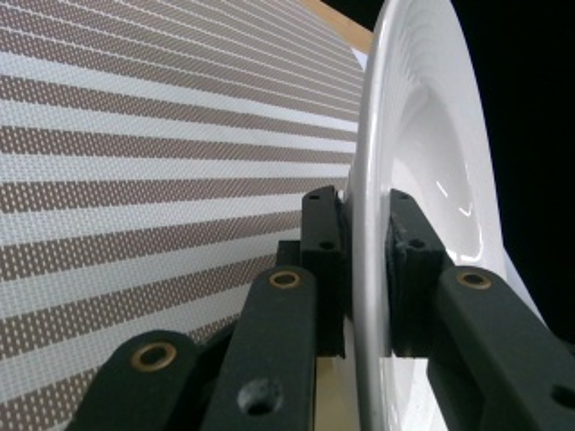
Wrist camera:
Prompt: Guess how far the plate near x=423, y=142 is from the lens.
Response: 184 mm from the camera.

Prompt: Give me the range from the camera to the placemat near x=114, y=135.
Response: Depth: 175 mm.

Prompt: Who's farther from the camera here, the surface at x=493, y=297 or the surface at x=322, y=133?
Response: I'd go with the surface at x=322, y=133.

